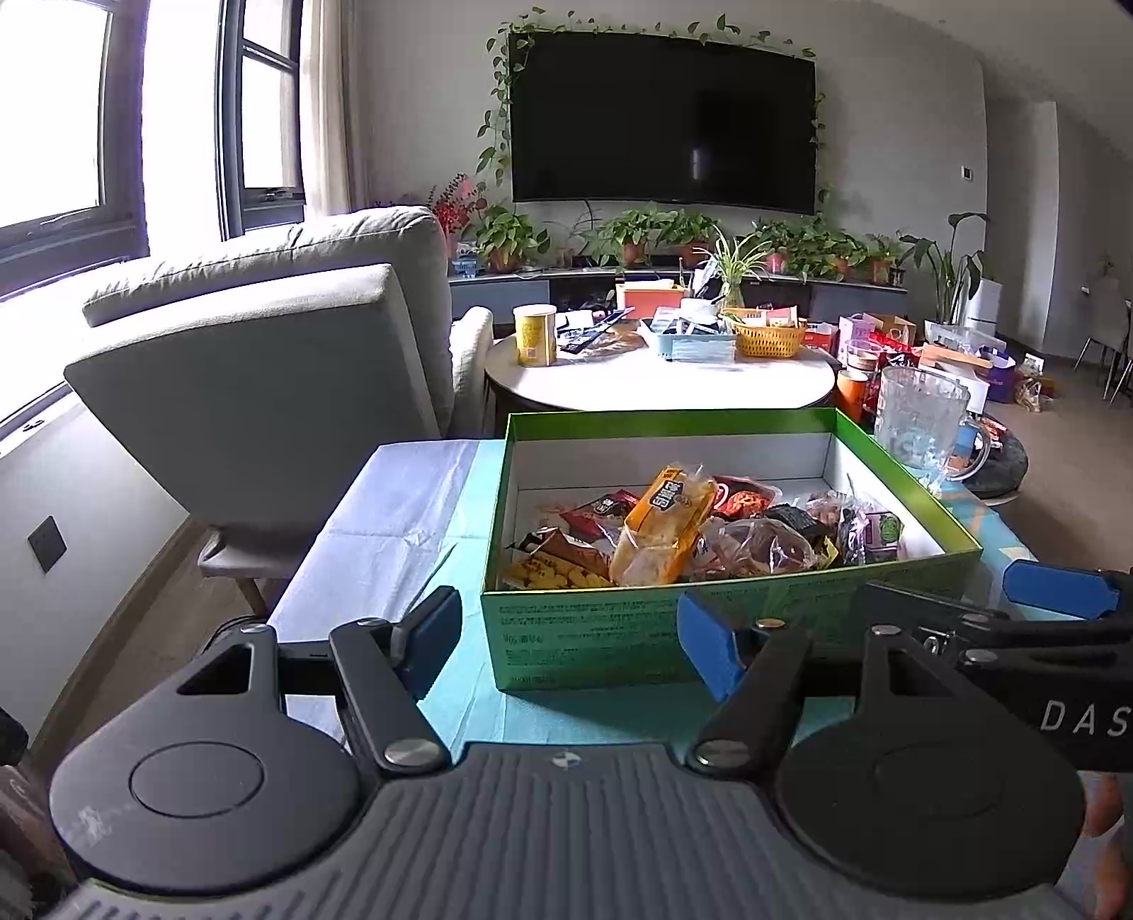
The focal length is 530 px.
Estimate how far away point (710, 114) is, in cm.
213.5
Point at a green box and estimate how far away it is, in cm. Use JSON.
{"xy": [626, 637], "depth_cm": 23.8}
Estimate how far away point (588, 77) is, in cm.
203.5
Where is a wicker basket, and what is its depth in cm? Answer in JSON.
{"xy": [767, 340], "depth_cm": 106.9}
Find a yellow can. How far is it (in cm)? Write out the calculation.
Pixel: (534, 334)
Edges: (534, 305), (534, 366)
Size in the image = 366 - 305 = 61 px
True size ≈ 12.5 cm
Depth = focal length · true size / size in the image = 530 · 12.5 / 61 = 108.6 cm
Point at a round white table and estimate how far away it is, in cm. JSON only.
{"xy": [658, 382], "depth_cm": 94.5}
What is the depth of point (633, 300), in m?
1.311
